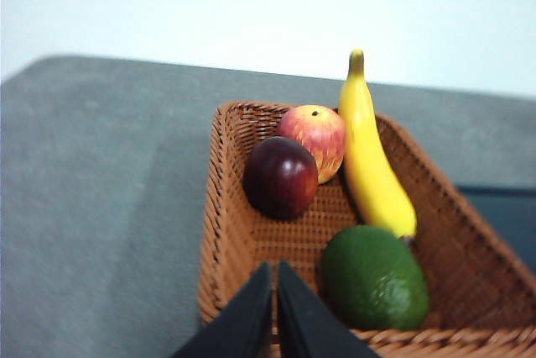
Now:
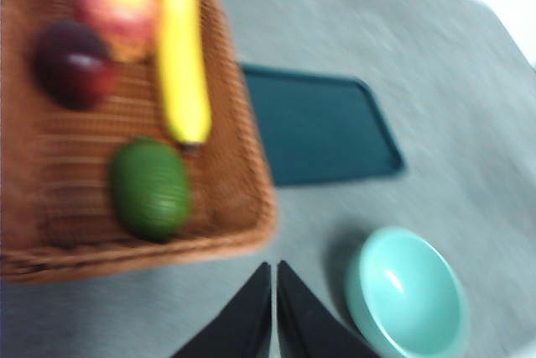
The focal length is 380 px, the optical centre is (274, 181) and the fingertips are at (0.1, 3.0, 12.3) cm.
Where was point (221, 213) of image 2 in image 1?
[463, 316]
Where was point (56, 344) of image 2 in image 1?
out of view
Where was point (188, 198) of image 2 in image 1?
[423, 286]
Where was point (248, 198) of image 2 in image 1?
[507, 292]
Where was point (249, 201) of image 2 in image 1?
[510, 295]
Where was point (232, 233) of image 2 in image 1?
[502, 330]
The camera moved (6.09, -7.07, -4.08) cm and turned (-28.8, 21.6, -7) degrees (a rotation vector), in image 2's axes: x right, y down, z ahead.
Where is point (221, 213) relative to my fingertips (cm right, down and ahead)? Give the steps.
In image 1: (463, 316)
Lens distortion: small
With the camera's turn undone = (463, 316) rotated by (28.8, -21.6, 7) degrees = (295, 125)
Parallax in y = 125 - 213 = -88 px
Pixels from centre = 125 - 181 = -56 px
Depth = (focal length * move down - pixels from centre * move ahead) / parallax = (380 * (-7.07) - (-56) * (-4.08)) / (-88) = (-2686.6 - 228.48) / (-88) = -2915.08 / (-88) = 33.1 cm
Right of the camera = (x - centre x) * depth / focal length = (221 - 274) * 33.1 / 380 = -4.6 cm
Down from the camera = (y - centre y) * depth / focal length = (213 - 181) * 33.1 / 380 = 2.8 cm
From the fingertips = (right, down, depth) - fingertips = (-4.6, 2.8, 33.1) - (0.1, 3.0, 12.3) = (-4.7, -0.2, 20.8) cm
Would the fingertips close on that exact spot? no
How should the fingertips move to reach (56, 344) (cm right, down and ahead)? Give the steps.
In image 1: out of view, so can't triangulate
Estimated depth: about 25.1 cm
Right of the camera = (x - centre x) * depth / focal length = (56 - 274) * 25.1 / 380 = -14.4 cm
Down from the camera = (y - centre y) * depth / focal length = (344 - 181) * 25.1 / 380 = 10.8 cm
From the fingertips = (right, down, depth) - fingertips = (-14.4, 10.8, 25.1) - (0.1, 3.0, 12.3) = (-14.5, 7.8, 12.8) cm
Would the fingertips close on that exact spot? no
